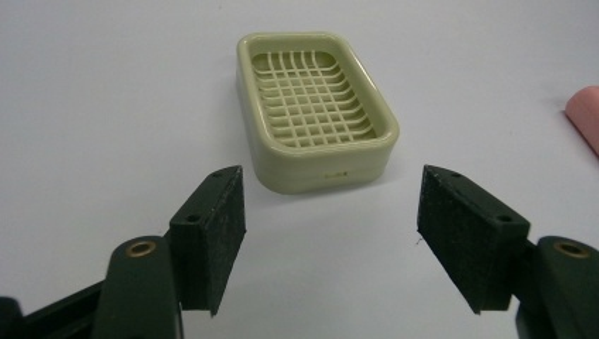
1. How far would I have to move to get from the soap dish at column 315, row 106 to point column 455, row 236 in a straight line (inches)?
roughly 6 inches
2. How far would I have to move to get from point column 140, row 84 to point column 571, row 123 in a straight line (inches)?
roughly 14 inches
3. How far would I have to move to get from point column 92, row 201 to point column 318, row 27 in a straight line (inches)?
roughly 10 inches
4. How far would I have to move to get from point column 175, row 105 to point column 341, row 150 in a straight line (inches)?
roughly 5 inches
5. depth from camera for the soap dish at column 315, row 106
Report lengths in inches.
The depth is 8 inches.
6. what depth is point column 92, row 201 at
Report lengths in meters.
I'd estimate 0.16 meters.
